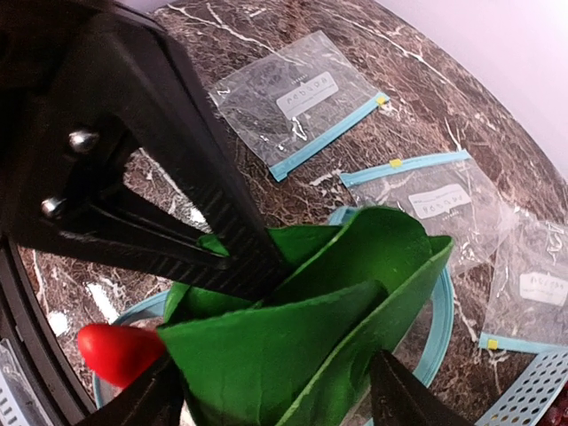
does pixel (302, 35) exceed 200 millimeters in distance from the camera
Yes
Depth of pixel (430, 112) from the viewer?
About 370 millimeters
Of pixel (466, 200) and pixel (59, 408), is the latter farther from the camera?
No
